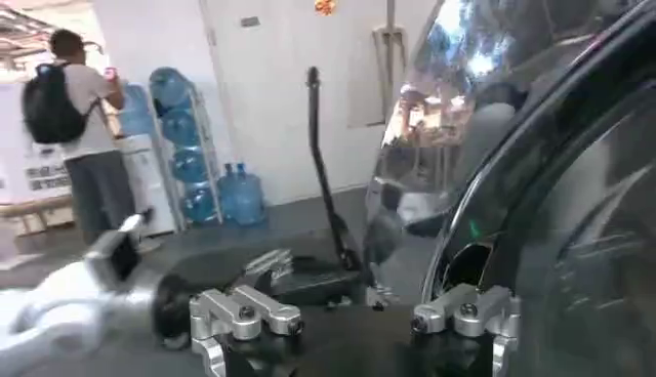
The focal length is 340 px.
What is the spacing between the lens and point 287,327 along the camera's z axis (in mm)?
136

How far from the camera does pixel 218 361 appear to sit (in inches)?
5.24
